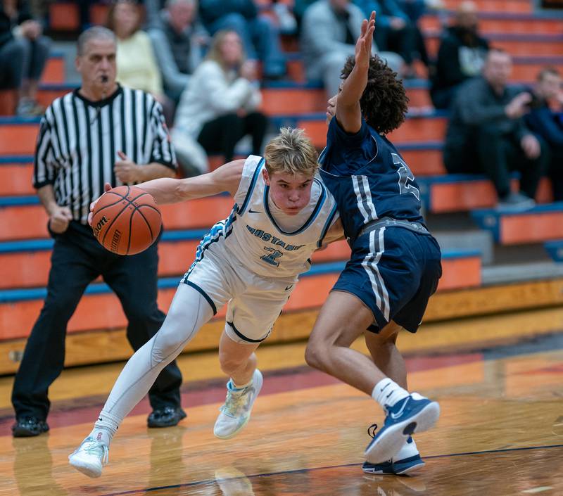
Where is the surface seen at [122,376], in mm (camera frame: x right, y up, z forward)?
(-652, -524, 7076)

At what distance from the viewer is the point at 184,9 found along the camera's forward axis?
51.4 ft

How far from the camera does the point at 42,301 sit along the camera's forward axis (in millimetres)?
11419

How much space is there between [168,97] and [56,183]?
6.64 m

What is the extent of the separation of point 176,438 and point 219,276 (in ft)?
3.98

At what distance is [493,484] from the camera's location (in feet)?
20.8

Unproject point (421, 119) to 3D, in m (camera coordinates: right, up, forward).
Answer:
(1.50, 1.37, 18.48)

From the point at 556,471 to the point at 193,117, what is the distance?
8.65 meters

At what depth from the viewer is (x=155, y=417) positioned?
8.94 meters

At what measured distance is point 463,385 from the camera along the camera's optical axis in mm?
10259

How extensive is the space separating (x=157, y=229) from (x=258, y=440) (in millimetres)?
1465

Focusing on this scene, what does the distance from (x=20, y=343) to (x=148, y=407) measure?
1.65 metres

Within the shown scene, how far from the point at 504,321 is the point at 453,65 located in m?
4.80

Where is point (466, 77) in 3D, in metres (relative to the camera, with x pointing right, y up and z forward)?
(2.02, 1.87, 18.95)

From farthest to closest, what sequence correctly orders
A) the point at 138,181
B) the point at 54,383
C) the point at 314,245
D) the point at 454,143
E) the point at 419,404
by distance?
the point at 454,143
the point at 54,383
the point at 138,181
the point at 314,245
the point at 419,404

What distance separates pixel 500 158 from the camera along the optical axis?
16.4m

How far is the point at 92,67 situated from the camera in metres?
8.96

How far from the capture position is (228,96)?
1459cm

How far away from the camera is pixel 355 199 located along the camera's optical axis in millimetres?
6904

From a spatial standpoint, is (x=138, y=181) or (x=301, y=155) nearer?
(x=301, y=155)

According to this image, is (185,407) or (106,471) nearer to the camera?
(106,471)

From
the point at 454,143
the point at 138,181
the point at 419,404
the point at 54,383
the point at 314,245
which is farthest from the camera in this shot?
the point at 454,143

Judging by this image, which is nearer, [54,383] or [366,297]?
[366,297]
